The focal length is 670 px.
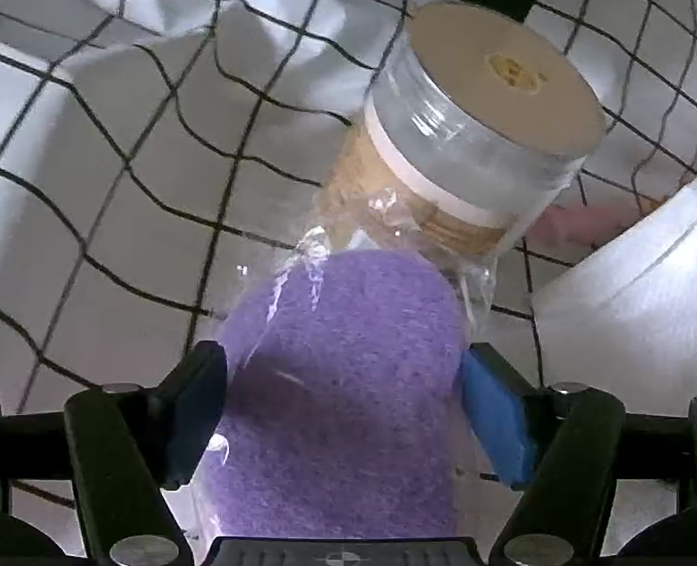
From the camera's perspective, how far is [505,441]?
0.388ft

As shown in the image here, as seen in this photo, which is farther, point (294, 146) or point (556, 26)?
point (556, 26)

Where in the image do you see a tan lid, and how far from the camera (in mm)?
(505, 80), 198 mm

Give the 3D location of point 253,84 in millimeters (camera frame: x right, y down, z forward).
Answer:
(-43, -89, 289)

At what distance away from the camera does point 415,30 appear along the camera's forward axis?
197mm

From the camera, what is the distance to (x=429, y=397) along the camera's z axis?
0.149 meters

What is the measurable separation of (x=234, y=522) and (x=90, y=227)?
0.364 feet

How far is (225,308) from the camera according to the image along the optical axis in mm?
225

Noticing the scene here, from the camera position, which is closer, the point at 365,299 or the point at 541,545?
the point at 541,545

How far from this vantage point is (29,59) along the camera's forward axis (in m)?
0.191

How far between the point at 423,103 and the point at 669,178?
27.5 centimetres

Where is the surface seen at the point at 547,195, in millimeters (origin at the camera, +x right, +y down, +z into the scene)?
(61, -26, 198)

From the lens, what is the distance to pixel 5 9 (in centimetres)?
21.6

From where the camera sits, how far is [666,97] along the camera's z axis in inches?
14.57

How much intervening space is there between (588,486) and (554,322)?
0.209 metres

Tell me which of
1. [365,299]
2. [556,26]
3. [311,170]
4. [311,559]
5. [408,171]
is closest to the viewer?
[311,559]

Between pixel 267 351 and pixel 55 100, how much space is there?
110 millimetres

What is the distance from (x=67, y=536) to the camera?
0.153 meters

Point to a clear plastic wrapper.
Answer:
[339, 384]
